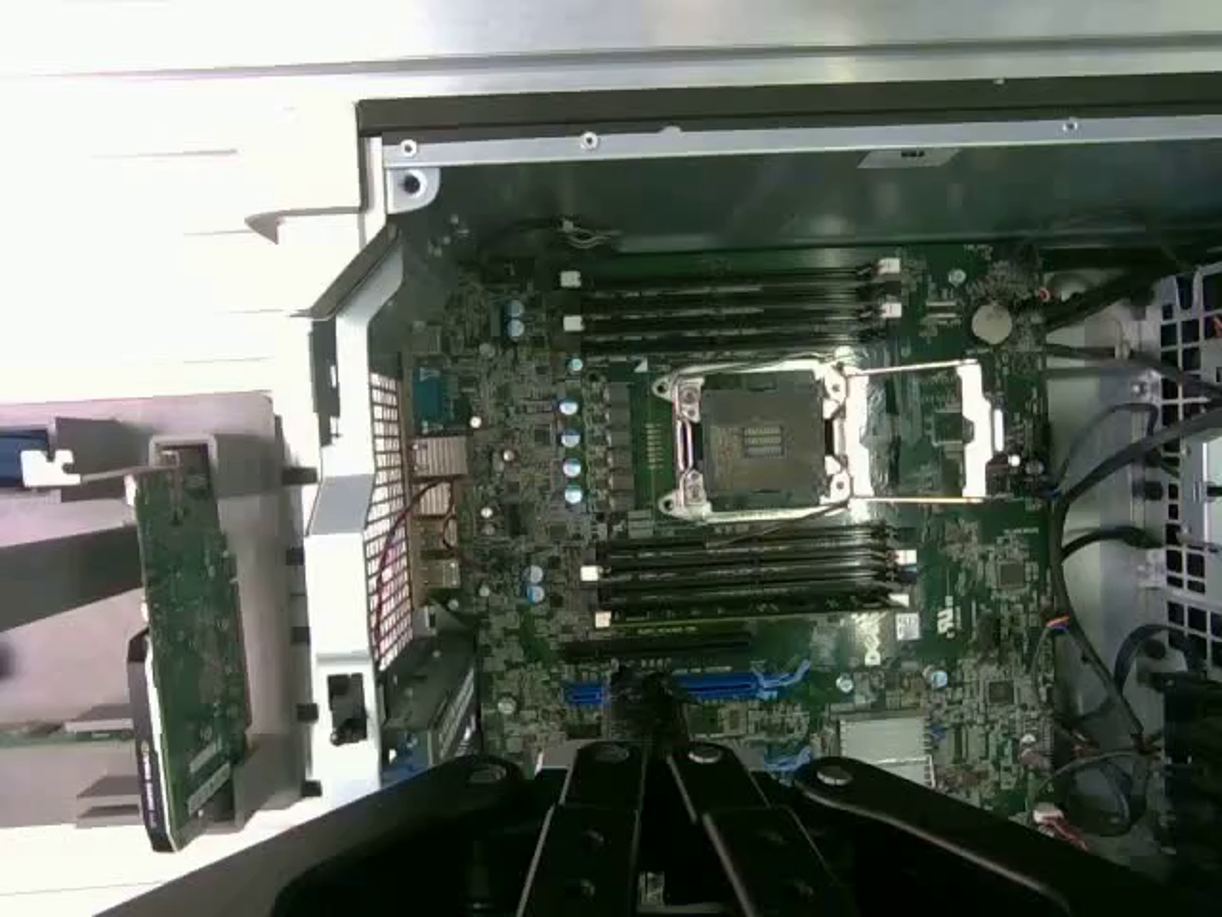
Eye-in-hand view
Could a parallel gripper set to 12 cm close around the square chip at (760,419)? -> Yep.
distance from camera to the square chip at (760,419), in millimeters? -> Approximately 359 mm.
